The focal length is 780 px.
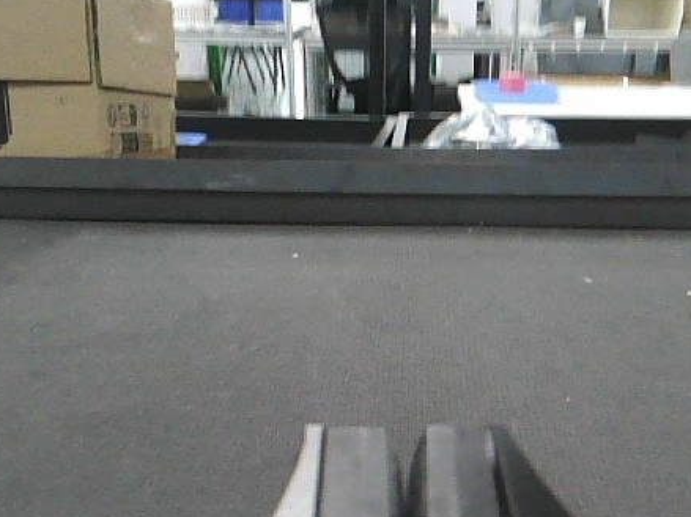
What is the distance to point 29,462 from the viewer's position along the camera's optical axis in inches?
18.93

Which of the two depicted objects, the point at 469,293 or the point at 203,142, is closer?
the point at 469,293

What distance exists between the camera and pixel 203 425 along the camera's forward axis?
51.5 centimetres

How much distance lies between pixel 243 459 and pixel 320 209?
18.96 inches

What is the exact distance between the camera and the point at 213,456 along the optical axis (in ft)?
1.573

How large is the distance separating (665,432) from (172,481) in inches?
12.03

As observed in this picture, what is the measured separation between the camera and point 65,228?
926 millimetres

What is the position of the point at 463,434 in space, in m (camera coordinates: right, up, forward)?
(0.017, -0.026, 0.112)

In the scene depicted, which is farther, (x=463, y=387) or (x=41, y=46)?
(x=41, y=46)

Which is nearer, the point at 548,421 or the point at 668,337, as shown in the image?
the point at 548,421

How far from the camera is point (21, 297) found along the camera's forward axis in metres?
0.729

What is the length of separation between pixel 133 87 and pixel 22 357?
1.587 feet

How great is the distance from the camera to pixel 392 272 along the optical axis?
2.525 ft

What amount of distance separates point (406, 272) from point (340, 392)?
0.795 feet

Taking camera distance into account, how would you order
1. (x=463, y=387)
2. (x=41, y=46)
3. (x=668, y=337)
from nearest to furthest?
(x=463, y=387) < (x=668, y=337) < (x=41, y=46)

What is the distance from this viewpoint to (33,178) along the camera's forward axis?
93.7 cm

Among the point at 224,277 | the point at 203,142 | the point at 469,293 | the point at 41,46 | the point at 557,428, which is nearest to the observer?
the point at 557,428

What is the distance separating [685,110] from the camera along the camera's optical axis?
1847 mm

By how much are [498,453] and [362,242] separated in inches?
29.67

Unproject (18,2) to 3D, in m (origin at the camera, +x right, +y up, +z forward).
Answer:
(-0.363, 0.286, 0.912)

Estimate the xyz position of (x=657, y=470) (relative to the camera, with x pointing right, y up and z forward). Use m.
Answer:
(0.184, -0.126, 0.449)

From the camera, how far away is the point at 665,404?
1.696 ft

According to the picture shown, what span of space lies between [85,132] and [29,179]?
8.4cm
